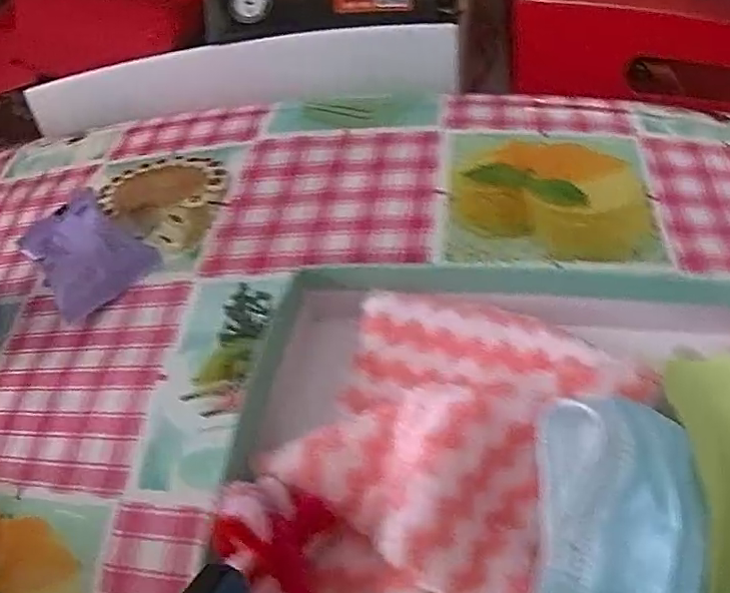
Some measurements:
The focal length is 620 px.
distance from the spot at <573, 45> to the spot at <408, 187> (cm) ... 22.5
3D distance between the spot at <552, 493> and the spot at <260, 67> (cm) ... 41.4
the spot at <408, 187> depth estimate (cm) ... 34.6
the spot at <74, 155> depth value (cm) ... 44.4
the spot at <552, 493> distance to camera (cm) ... 16.7
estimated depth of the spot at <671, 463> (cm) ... 17.0
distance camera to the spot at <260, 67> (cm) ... 47.1
